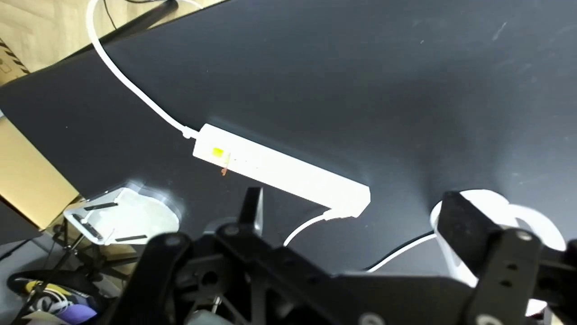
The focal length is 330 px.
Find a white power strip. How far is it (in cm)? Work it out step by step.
Position in the image: (243, 157)
Edge pixels: (196, 141), (365, 207)
Size in the image = √((365 − 196)² + (207 − 141)²) = 181 px
True size ≈ 32.6 cm
Depth = focal length × true size ÷ size in the image = 330 × 32.6 ÷ 181 = 59.4 cm
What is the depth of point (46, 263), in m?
1.990
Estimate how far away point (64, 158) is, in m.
0.681
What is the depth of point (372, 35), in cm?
45.4
